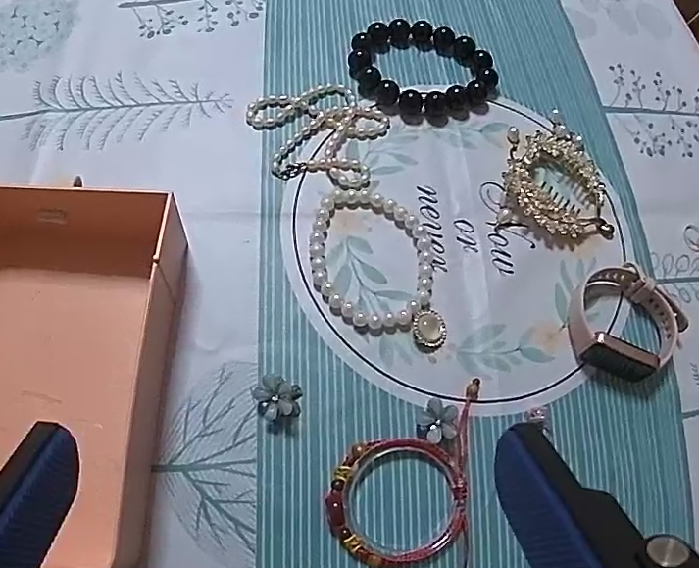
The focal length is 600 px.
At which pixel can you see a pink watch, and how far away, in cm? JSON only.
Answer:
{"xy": [622, 320], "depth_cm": 31.9}

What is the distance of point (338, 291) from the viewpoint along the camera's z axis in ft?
1.014

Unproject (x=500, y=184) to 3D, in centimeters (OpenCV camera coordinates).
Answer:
(9.0, -5.8, 34.6)

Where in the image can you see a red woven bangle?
(396,506)

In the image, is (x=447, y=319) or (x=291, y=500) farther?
(x=447, y=319)

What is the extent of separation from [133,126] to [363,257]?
160mm

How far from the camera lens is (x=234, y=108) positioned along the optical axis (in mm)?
350

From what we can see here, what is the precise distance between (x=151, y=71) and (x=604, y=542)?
1.207 ft

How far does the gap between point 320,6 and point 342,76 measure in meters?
0.071

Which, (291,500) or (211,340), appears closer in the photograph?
(291,500)

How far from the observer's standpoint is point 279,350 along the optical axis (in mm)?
294

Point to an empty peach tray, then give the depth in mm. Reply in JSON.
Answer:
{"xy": [107, 326], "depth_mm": 286}

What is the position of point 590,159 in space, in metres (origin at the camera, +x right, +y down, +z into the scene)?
(0.156, -0.077, 0.359)

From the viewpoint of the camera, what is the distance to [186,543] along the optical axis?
25.1 centimetres

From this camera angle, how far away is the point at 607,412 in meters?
0.297

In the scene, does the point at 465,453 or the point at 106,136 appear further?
the point at 106,136

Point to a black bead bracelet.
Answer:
(423, 71)

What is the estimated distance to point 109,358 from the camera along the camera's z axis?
0.917ft

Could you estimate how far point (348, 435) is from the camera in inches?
11.04

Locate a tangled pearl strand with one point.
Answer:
(320,129)

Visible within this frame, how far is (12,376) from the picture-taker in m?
0.270

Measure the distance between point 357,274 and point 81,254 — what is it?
14.6cm

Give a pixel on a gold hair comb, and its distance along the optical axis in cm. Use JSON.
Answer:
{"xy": [550, 187], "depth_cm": 35.0}
